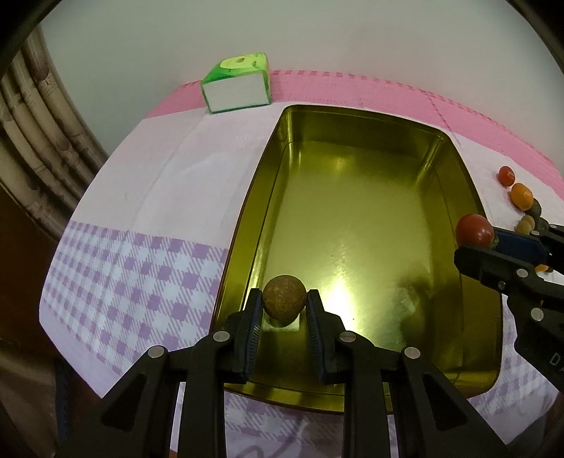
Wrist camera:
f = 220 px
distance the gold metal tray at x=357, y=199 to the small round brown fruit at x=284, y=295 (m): 0.117
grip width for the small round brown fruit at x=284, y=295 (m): 0.023
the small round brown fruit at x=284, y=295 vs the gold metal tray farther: gold metal tray
